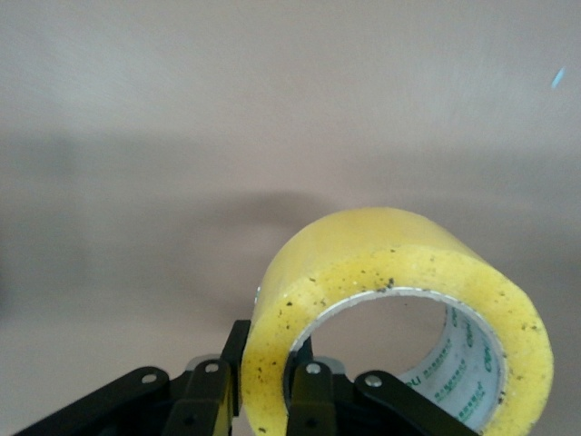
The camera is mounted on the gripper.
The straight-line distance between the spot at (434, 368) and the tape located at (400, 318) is 13 centimeters.
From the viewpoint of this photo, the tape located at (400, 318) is 29 centimeters away.
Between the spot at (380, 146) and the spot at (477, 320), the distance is 16 centimeters.
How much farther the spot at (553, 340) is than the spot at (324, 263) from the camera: 18 centimeters.
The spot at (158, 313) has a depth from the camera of 29 centimeters.
